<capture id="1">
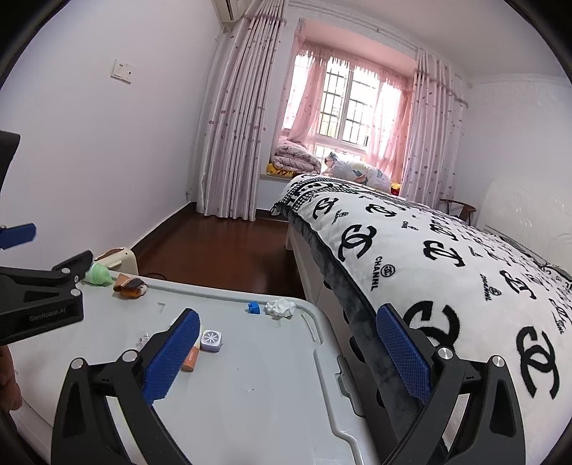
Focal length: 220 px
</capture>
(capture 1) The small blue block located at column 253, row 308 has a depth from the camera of 40.1 centimetres.
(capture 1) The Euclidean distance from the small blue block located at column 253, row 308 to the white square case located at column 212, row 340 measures 11.1 centimetres.
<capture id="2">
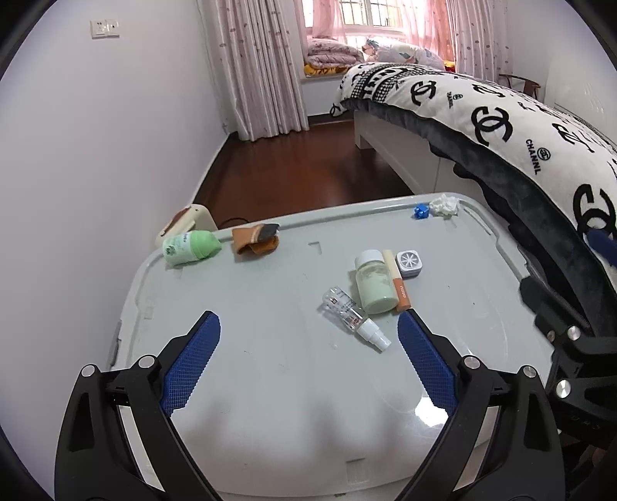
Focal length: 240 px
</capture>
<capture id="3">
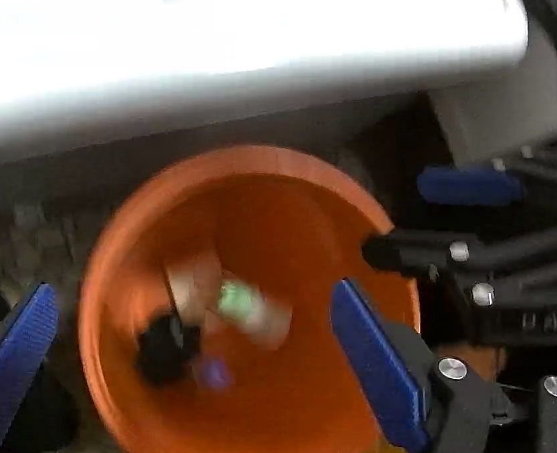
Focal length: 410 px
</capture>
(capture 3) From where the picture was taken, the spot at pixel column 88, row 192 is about 45.6 centimetres away.
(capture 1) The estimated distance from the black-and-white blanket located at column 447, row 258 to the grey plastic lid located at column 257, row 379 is 36.7 centimetres.
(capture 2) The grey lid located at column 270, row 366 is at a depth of 23.4 centimetres.
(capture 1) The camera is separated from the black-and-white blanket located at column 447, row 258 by 31.0 centimetres.
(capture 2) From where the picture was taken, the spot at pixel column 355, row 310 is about 24.5 centimetres away.
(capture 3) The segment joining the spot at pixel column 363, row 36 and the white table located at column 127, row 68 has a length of 14.3 centimetres.
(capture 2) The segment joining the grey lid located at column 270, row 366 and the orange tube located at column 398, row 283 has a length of 17.5 centimetres.
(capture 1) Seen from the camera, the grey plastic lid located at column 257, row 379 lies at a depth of 27.6 centimetres.
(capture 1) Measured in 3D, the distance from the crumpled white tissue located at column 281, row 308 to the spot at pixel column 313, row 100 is 269.0 centimetres.
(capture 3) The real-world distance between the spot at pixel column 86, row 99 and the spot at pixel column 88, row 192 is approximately 32.6 centimetres.
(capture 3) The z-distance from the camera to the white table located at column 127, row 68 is 17.4 centimetres.
